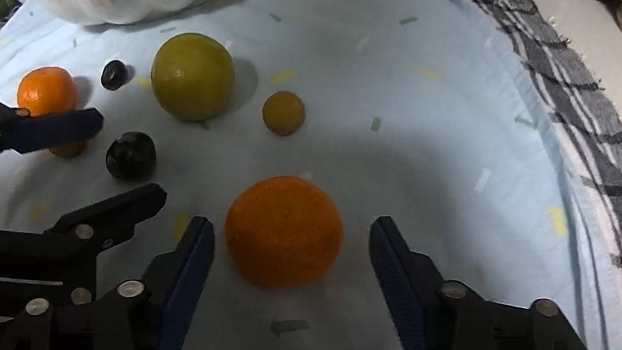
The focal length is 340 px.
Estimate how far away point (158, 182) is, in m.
0.166
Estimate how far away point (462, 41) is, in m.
0.218
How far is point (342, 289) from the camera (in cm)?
12.6
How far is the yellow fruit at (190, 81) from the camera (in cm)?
18.2
